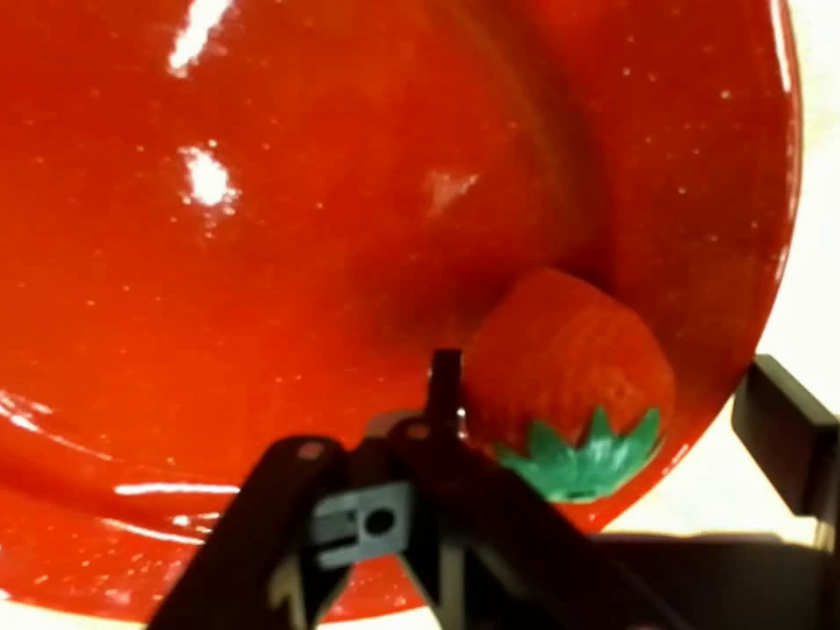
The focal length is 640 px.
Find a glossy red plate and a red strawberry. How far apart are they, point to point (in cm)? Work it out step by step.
Glossy red plate: pixel (185, 306), depth ≈ 15.8 cm
Red strawberry: pixel (566, 367), depth ≈ 12.8 cm
Gap across the image ≈ 9.1 cm
Depth gap = 15.8 - 12.8 = 3.0 cm
Straight-line distance = sqrt(gap across the image^2 + depth gap^2) = sqrt(9.1^2 + 3.0^2) = 9.6 cm
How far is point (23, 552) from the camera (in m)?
0.18
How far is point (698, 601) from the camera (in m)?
0.08
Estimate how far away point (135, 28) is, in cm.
11.8
